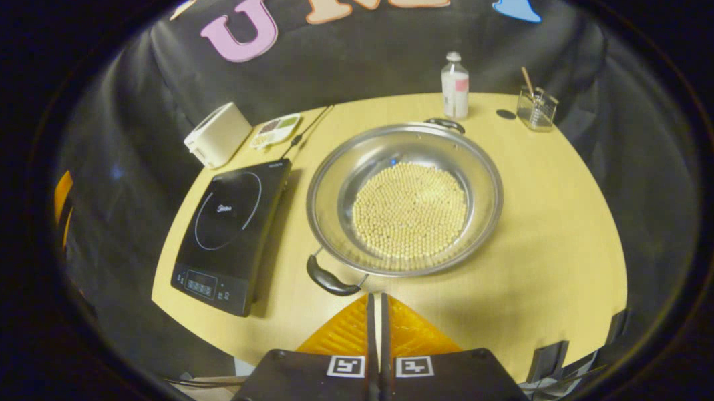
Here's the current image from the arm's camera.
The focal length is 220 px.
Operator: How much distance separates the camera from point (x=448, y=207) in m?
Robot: It's 0.293 metres away.
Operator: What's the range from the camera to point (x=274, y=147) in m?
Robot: Point (x=274, y=147) sits about 0.568 metres away.
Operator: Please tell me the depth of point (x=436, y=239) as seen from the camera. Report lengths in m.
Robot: 0.274 metres, roughly.
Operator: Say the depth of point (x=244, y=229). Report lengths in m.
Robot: Approximately 0.344 metres.
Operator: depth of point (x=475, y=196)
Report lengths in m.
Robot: It's roughly 0.268 metres from the lens.
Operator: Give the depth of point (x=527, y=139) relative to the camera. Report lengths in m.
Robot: Looks like 0.350 metres.
